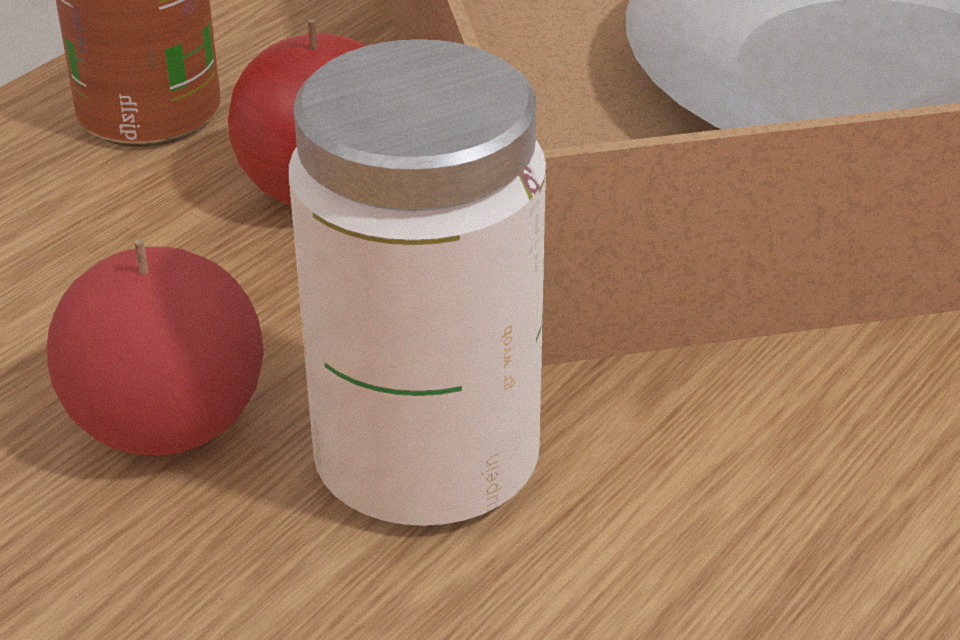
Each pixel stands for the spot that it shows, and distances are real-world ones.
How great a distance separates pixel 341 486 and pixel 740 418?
0.398 feet

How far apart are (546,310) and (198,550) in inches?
4.91

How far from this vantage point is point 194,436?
475 millimetres

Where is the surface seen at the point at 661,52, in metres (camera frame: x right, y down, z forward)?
(0.066, -0.098, 0.633)

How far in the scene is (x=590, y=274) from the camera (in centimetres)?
50.7

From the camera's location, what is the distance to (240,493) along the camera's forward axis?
48.2 cm

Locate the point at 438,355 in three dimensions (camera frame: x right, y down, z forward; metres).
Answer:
(-0.010, 0.009, 0.427)

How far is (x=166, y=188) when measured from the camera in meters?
0.602

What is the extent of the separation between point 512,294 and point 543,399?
90 mm

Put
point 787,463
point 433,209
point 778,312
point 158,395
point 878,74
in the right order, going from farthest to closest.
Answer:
point 878,74 > point 778,312 > point 787,463 > point 158,395 > point 433,209

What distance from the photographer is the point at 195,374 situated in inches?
18.22

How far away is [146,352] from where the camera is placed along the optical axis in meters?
0.458

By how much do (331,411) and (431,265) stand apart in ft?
0.205

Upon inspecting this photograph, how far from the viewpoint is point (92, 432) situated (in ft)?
1.559

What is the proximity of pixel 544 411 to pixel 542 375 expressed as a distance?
0.054 feet

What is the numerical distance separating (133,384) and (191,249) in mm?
121

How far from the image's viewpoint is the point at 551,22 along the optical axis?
68.8cm

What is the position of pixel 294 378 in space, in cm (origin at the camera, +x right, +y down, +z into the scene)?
(-5.6, 1.8, 52.1)

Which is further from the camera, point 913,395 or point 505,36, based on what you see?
point 505,36

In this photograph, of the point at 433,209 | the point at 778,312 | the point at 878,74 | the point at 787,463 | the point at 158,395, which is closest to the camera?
the point at 433,209

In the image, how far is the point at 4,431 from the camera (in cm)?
50.3

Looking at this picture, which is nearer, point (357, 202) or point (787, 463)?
point (357, 202)
